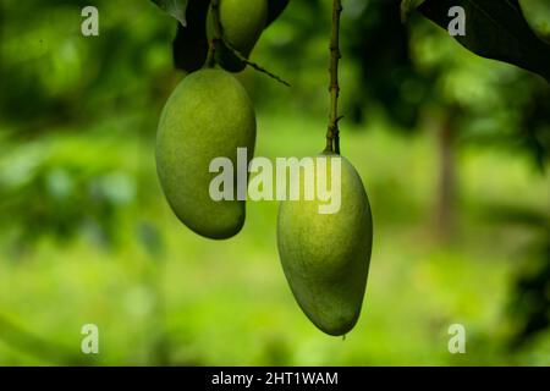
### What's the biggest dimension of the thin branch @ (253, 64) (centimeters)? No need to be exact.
That's around 6 centimeters.

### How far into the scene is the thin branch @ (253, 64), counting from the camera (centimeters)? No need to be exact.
Roughly 88 centimeters from the viewpoint.

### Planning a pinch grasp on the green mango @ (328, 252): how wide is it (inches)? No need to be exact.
My estimate is 2 inches.

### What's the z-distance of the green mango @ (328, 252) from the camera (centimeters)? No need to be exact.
84 centimeters, roughly.

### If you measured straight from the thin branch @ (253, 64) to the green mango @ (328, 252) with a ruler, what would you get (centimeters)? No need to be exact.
Around 14 centimeters.

